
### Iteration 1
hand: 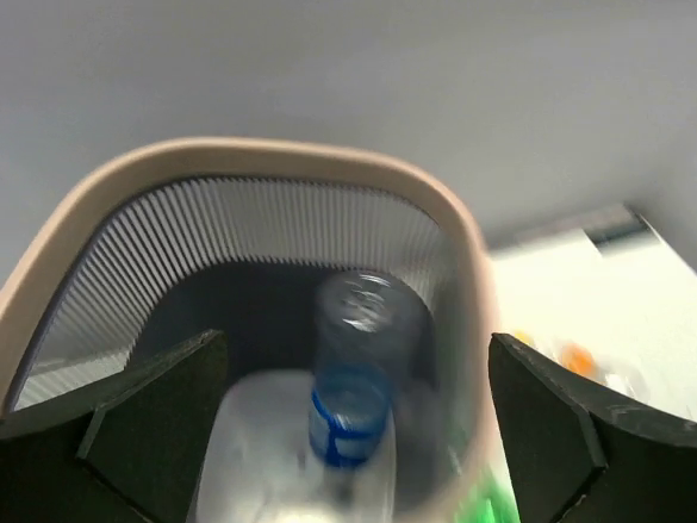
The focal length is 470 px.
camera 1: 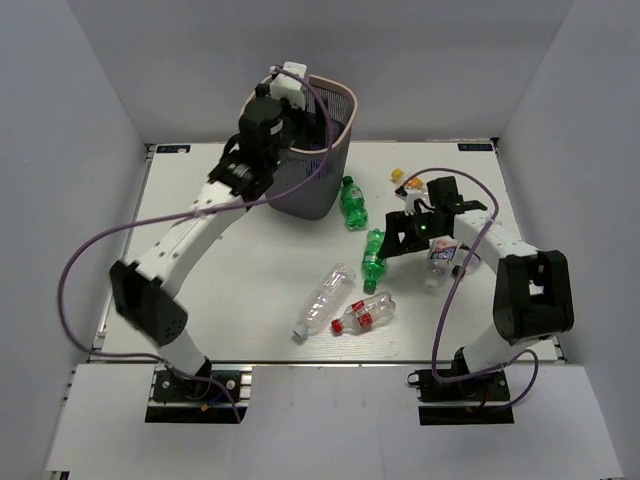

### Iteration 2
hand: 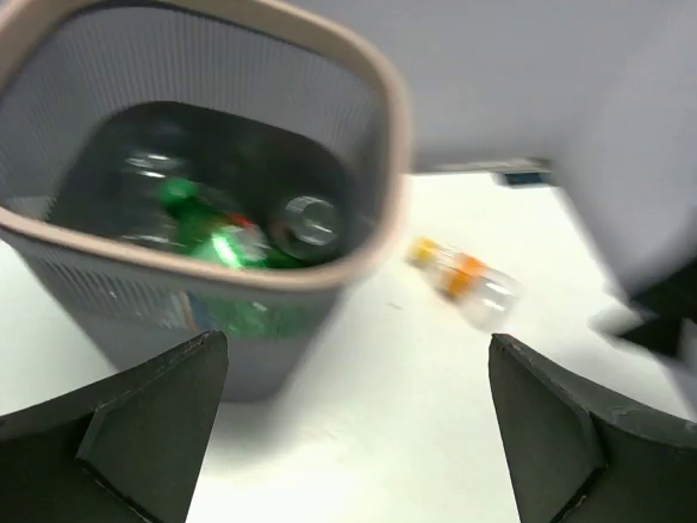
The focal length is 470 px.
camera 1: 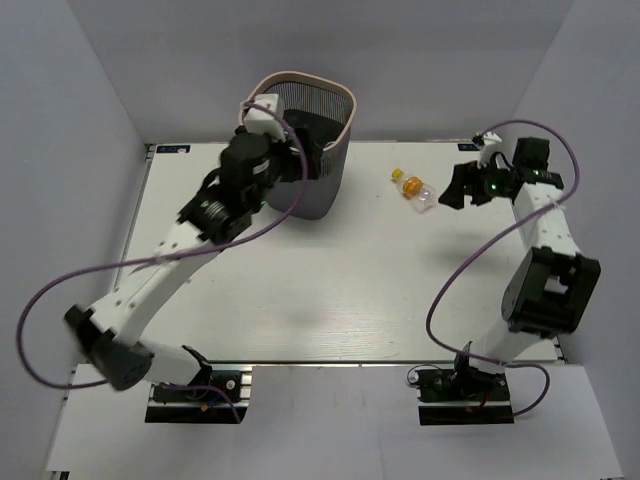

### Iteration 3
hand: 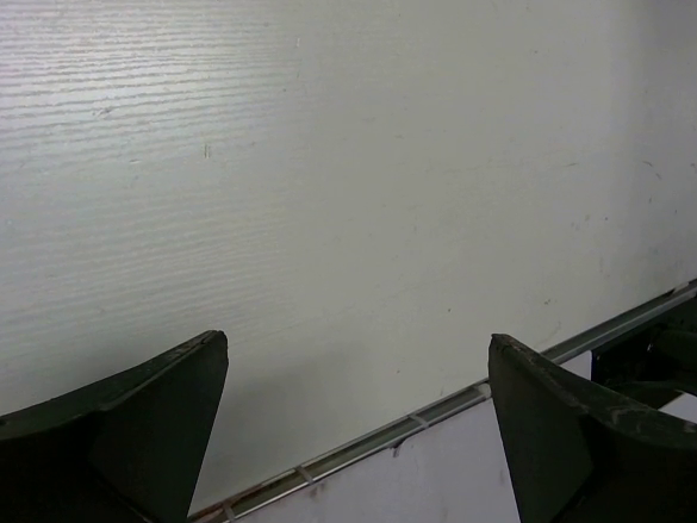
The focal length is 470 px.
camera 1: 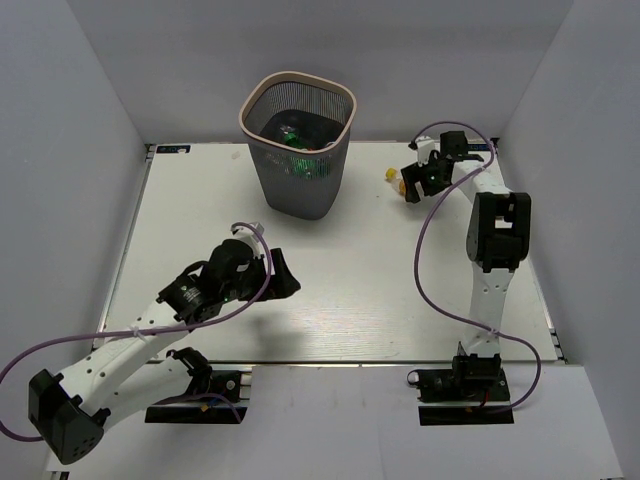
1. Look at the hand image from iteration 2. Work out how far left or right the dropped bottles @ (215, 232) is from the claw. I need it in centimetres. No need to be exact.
13 cm left.
